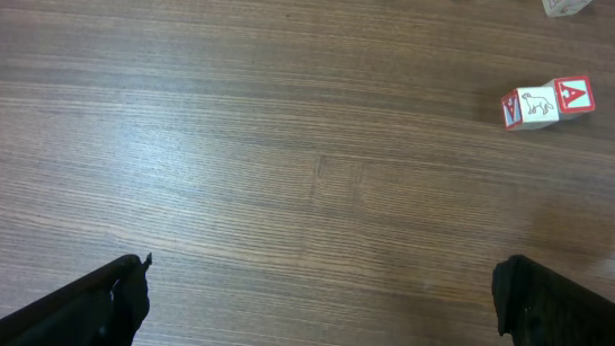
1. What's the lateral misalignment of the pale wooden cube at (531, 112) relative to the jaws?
16.1 cm right
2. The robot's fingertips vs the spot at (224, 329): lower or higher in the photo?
higher
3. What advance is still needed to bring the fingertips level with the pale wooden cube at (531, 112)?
20.1 cm
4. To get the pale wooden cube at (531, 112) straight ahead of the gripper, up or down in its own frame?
down
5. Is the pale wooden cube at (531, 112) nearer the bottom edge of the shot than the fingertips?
no
